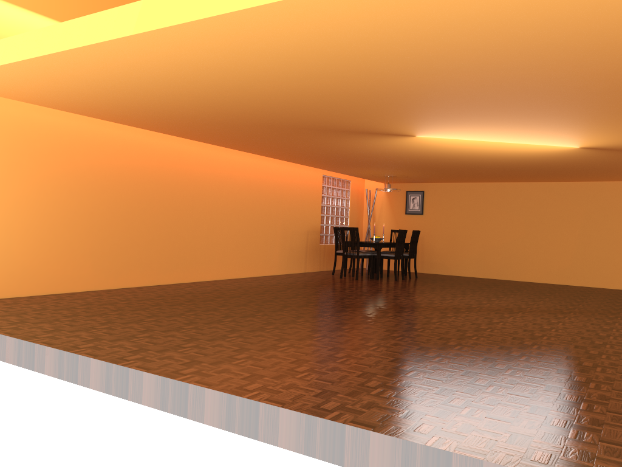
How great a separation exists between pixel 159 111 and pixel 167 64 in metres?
1.47

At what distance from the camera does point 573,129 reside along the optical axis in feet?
15.4

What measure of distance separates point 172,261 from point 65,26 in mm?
3843

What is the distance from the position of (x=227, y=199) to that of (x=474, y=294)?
3519mm

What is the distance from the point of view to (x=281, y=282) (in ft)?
24.2

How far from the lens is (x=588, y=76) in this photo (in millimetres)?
3168

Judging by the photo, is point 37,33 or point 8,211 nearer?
point 37,33

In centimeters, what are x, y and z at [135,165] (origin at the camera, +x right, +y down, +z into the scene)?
(-198, -77, 607)

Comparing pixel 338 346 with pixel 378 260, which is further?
pixel 378 260

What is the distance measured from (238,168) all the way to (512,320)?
4274 mm

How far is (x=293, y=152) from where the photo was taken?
687 cm

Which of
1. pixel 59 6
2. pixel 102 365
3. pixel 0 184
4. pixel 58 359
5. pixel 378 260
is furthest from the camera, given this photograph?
pixel 378 260

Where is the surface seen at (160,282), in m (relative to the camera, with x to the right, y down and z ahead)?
(-1.80, 0.59, 6.46)

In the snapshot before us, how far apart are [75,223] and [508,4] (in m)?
4.64

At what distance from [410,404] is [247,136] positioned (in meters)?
4.04

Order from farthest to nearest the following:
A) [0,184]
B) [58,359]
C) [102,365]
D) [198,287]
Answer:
[198,287], [0,184], [58,359], [102,365]

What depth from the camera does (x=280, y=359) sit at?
3085 mm

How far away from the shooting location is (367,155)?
22.5 feet

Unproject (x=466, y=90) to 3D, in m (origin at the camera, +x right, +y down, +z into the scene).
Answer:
(1.03, -0.95, 3.58)

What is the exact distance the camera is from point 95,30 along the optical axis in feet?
9.69

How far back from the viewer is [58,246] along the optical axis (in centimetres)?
533

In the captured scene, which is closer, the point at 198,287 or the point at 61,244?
the point at 61,244

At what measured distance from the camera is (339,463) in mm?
2105
